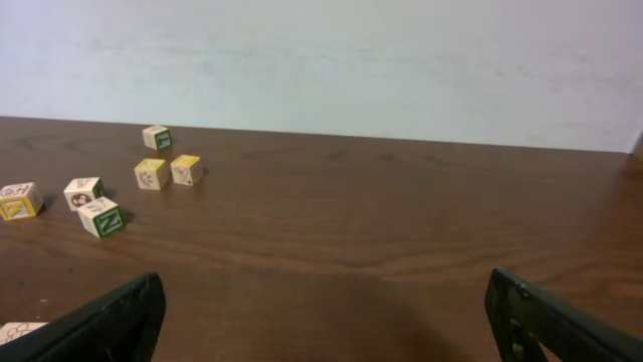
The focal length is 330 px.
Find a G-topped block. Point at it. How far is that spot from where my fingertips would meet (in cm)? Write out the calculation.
Where the fingertips would meet: pixel (317, 299), depth ≈ 9.5 cm
G-topped block: pixel (21, 199), depth ≈ 36.5 cm
Ahead = object depth - fingertip depth = 36.5 - 9.5 = 27.0 cm
Right of the fingertips ≈ -33.6 cm
Down from the fingertips ≈ -1.2 cm
Distance = √(ahead² + right² + down²) = √(27.0² + (-33.6)² + (-1.2)²) = 43.1 cm
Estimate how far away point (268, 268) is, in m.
0.326
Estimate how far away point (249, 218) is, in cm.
39.3
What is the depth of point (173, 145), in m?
0.555
